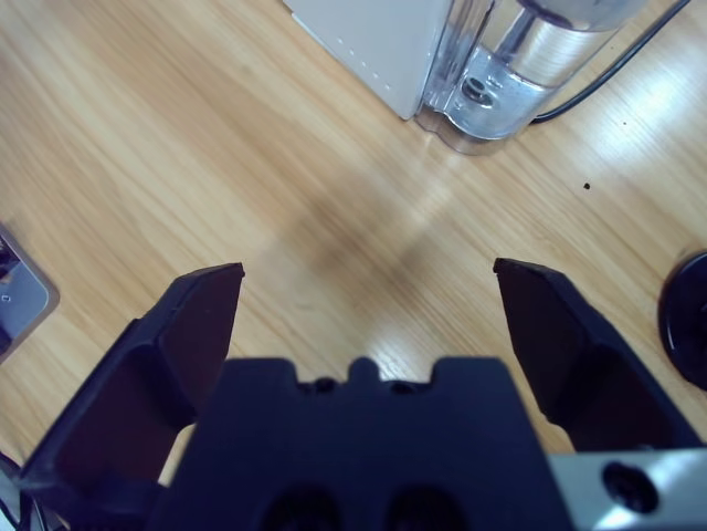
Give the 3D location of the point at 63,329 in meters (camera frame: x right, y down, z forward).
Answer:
(-0.211, 0.033, 0.227)

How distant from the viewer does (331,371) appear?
233mm

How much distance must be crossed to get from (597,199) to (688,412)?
17.5 centimetres

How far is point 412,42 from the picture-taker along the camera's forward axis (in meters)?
0.18

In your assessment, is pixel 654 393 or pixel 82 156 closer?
pixel 654 393

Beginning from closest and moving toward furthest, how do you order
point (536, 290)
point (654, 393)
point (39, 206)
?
point (654, 393) < point (536, 290) < point (39, 206)

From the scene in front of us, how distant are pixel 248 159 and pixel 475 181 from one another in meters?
0.17

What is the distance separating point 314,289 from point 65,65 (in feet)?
0.85

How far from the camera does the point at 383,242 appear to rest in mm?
241

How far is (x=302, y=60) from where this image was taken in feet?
0.82

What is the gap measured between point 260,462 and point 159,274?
0.23 metres

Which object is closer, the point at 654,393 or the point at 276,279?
the point at 654,393

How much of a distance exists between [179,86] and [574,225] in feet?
1.03

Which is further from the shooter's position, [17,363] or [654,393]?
[17,363]

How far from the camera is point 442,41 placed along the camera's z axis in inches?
6.80

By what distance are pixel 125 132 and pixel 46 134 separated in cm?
6.1

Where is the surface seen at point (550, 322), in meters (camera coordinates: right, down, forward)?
(0.050, 0.011, 0.087)

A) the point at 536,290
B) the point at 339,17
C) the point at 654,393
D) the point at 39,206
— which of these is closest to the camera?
the point at 654,393

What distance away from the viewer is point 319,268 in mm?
238

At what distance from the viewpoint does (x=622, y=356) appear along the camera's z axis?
68 millimetres

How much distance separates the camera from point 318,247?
23.9 cm

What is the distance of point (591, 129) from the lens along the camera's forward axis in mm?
254

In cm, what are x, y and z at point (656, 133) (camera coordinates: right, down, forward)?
(23.4, -11.8, 25.5)
